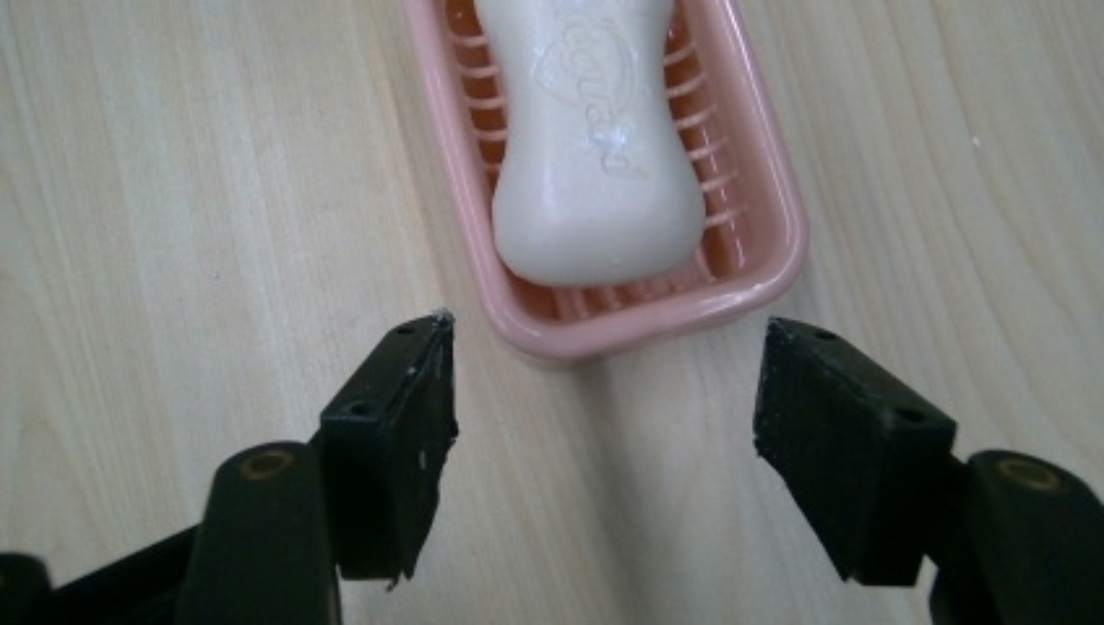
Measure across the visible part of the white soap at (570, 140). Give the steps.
Actual size ≈ 4.0 cm
Endpoints: (505, 146), (676, 131)
Apparent size = √((676 - 505)² + (146 - 131)²) = 172 px
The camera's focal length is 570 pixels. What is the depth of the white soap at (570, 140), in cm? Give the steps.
Depth = focal length · actual size / apparent size = 570 · 4.0 / 172 = 13.3 cm
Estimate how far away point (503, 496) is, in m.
0.163
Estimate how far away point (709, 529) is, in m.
0.163
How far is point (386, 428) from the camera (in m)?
0.067
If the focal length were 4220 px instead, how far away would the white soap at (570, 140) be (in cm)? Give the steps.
Depth = focal length · actual size / apparent size = 4220 · 4.0 / 172 = 98.1 cm
